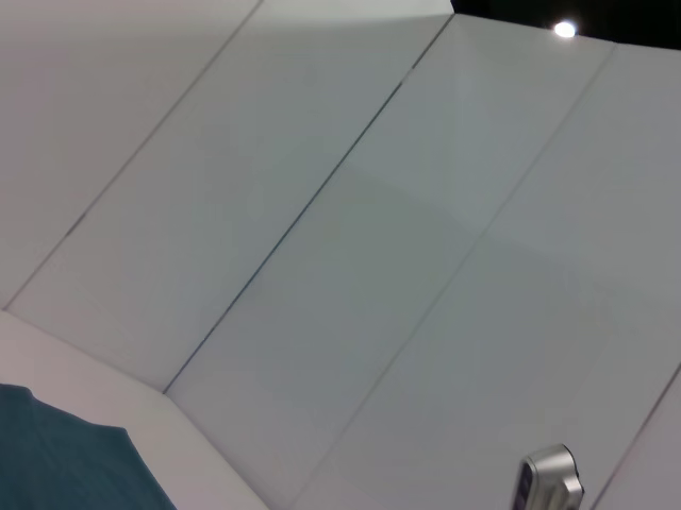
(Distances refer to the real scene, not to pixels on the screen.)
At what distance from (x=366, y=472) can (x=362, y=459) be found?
0.87 inches

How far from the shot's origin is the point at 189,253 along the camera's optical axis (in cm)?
123.0

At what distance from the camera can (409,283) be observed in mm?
1193

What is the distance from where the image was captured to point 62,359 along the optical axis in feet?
3.32

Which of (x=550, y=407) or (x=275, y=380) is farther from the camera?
(x=275, y=380)

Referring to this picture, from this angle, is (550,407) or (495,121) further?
(495,121)

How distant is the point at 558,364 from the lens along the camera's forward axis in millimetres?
1000

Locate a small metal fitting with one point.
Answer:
(548,480)

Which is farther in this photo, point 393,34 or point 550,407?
point 393,34

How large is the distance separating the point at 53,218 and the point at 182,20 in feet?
1.23

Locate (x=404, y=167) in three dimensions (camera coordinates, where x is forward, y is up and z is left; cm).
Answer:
(132.4, 19.0, -14.5)

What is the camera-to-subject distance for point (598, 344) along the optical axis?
988mm

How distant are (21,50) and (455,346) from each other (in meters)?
0.80

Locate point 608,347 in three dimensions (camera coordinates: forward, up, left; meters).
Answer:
(0.979, -0.132, -0.410)

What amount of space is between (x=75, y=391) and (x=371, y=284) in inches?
21.81

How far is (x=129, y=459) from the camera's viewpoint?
79.0 cm

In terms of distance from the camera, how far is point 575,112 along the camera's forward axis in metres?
1.21

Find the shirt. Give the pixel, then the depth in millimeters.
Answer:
[64,457], 674 millimeters

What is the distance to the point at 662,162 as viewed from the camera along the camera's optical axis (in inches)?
42.62
